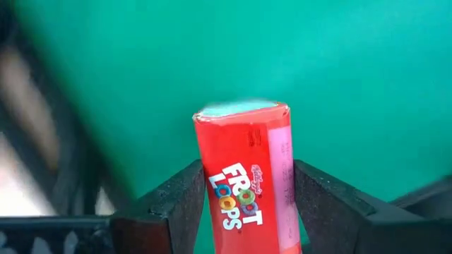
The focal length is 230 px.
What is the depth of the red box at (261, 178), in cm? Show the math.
Real size: about 3.6 cm
Endpoints: (207, 183), (292, 176)
Apparent size = sqrt((292 - 207)^2 + (183 - 176)^2) = 85 px
Distance = focal length * real size / apparent size = 230 * 3.6 / 85 = 9.7 cm
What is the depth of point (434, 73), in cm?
26.4
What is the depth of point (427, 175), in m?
0.299
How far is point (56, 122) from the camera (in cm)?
22.5
